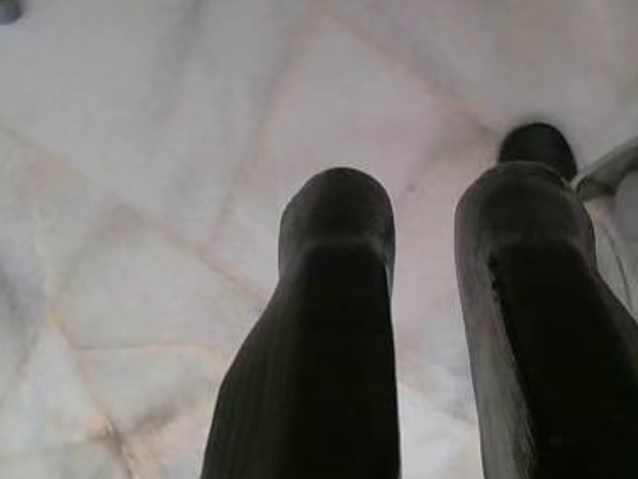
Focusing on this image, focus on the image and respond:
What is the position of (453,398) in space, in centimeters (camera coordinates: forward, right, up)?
(63.0, 12.3, -14.3)

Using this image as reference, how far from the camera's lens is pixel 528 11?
546 millimetres

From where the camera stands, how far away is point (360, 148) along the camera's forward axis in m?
0.598

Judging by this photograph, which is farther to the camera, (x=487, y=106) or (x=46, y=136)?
(x=46, y=136)

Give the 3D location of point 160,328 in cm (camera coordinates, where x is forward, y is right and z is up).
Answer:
(67.2, -14.8, -8.2)

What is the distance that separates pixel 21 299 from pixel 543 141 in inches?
20.24

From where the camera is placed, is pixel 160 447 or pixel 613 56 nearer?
pixel 613 56

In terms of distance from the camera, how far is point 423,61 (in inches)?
22.51

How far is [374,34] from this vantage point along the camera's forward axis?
57.5 centimetres

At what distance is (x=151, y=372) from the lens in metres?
0.684

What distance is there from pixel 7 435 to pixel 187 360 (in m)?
0.211

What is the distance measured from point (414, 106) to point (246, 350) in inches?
20.76

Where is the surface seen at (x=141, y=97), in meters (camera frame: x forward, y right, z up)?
(0.628, -0.160, 0.129)

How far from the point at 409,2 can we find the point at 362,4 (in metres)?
0.041

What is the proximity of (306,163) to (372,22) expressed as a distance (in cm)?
13.6

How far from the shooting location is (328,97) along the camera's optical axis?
1.950ft

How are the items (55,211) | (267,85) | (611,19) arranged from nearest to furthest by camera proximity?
(611,19)
(267,85)
(55,211)

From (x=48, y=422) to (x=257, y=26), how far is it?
43.9cm

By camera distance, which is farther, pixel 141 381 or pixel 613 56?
pixel 141 381

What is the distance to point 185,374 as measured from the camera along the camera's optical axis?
2.220 feet

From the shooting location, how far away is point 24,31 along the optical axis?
63.7cm

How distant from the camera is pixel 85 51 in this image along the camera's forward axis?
630 millimetres

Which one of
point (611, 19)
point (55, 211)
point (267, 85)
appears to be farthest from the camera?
point (55, 211)
